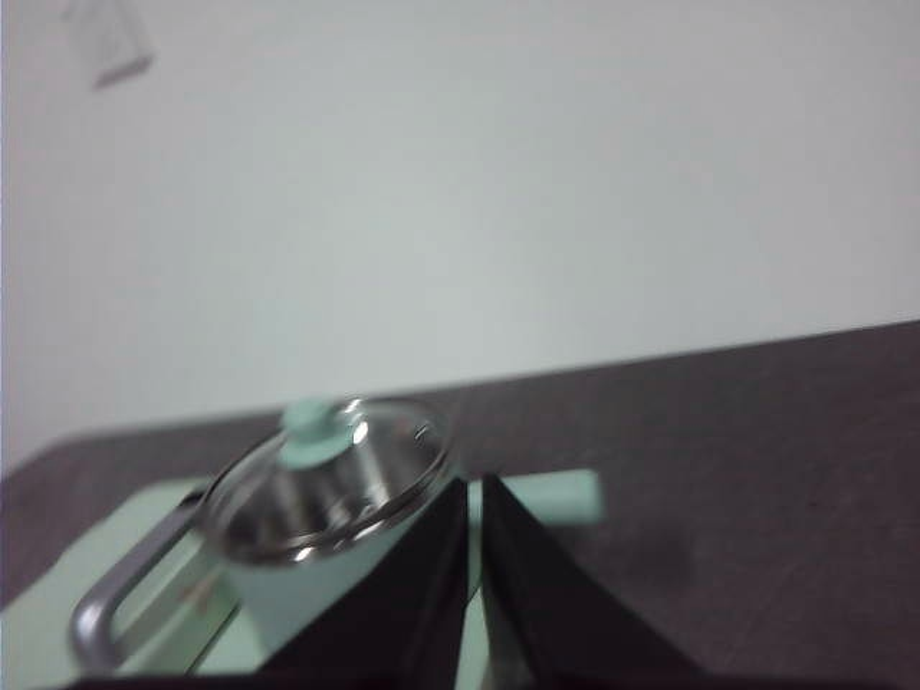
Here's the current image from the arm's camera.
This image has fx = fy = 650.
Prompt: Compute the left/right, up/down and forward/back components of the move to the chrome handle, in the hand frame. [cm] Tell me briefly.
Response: You'd move 20.3 cm left, 21.6 cm down and 16.5 cm forward.

